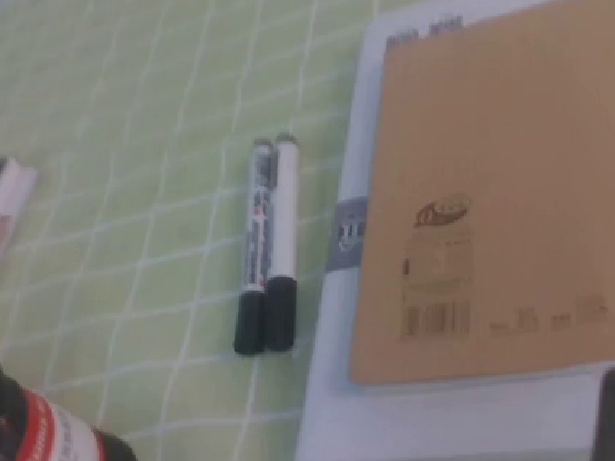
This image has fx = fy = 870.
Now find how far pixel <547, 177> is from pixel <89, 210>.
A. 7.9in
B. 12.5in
B. 12.5in

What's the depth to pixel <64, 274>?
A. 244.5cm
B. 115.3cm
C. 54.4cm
C. 54.4cm

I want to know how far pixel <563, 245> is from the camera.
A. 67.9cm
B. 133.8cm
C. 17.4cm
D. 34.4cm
D. 34.4cm

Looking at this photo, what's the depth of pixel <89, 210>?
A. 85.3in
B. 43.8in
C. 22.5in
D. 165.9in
C. 22.5in

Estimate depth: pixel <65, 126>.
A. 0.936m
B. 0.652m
B. 0.652m

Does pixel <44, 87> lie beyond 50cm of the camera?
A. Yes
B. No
A. Yes

